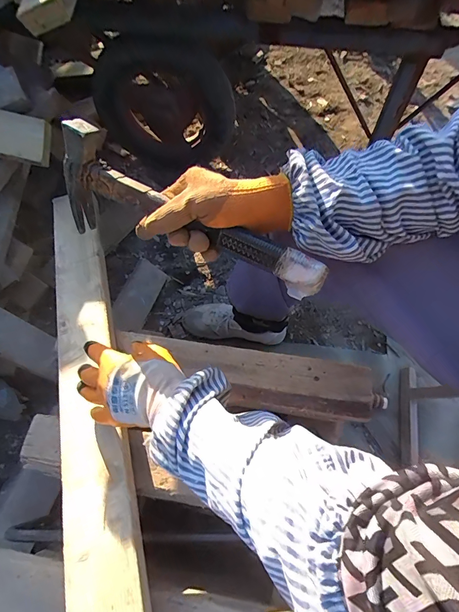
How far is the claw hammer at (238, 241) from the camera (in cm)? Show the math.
Edge pixels: (62, 128), (322, 286)
Real size across the line of sight ≈ 35.8 cm
Size in the image = sqrt((322 - 62)^2 + (286 - 128)^2) = 304 px
Focal length ≈ 350 px
Depth = focal length * real size / size in the image = 350 * 35.8 / 304 = 41.2 cm
